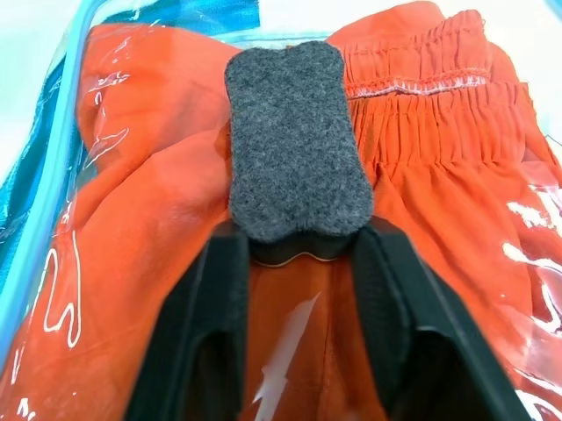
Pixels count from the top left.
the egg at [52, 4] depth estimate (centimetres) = not found
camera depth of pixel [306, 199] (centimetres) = 8.5
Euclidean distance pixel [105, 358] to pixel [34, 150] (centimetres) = 8.3
